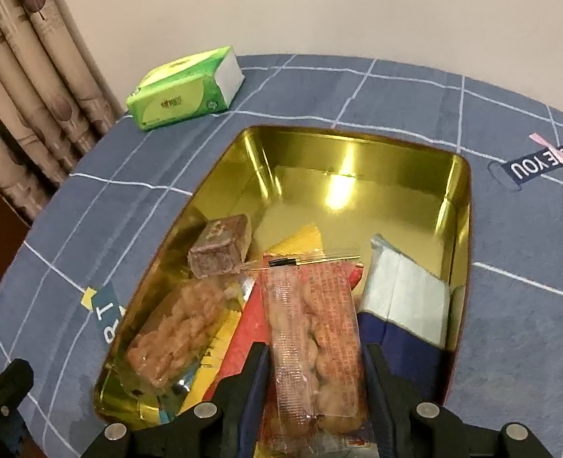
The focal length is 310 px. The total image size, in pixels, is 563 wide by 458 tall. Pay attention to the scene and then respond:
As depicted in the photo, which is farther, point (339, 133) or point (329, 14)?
point (329, 14)

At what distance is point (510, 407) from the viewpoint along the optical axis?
0.122m

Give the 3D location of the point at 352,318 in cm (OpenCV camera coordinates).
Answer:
(2.7, 3.5, 11.5)

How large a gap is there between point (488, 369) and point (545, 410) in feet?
0.174

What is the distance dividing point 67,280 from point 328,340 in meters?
0.289

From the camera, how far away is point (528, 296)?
0.158 metres

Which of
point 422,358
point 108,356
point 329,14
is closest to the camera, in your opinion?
point 422,358

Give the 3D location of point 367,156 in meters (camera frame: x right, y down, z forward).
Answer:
(0.064, -0.056, 0.224)

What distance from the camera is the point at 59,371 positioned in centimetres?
20.2

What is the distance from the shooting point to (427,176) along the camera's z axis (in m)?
0.210

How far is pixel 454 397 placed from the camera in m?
0.137

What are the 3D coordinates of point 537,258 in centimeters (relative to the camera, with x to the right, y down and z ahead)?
(19.0, 1.5, 17.2)

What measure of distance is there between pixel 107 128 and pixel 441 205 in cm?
88.9

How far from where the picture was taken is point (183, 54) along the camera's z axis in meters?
0.533

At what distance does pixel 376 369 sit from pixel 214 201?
0.567ft

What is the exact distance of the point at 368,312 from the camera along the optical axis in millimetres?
140

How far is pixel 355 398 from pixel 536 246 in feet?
0.645

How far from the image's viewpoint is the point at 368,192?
0.235 m

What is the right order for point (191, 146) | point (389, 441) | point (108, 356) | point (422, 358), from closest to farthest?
point (389, 441)
point (422, 358)
point (108, 356)
point (191, 146)

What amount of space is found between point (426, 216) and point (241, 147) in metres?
0.153

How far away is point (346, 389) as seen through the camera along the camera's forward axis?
0.308 feet

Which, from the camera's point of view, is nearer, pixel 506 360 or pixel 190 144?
pixel 506 360

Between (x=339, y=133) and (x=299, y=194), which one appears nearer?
(x=339, y=133)
